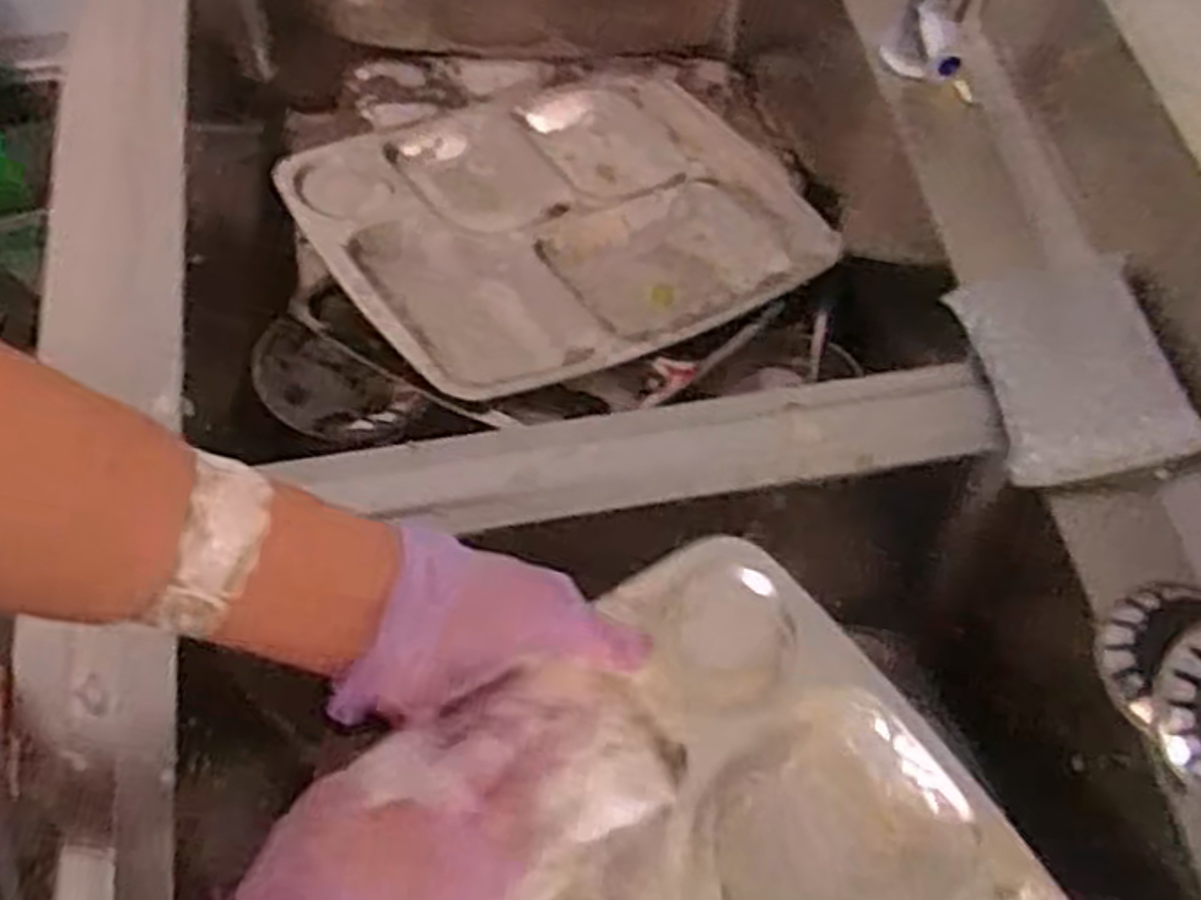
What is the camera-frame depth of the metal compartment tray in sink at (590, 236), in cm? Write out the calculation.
Edge pixels: (345, 292), (779, 159)
True size parallel to the image plane ≈ 31.3 cm
Size in pixels = √((779 - 345)² + (292 - 159)²) = 454 px
Focal length ≈ 1140 px
Depth = focal length × true size / size in pixels = 1140 × 31.3 / 454 = 78.6 cm
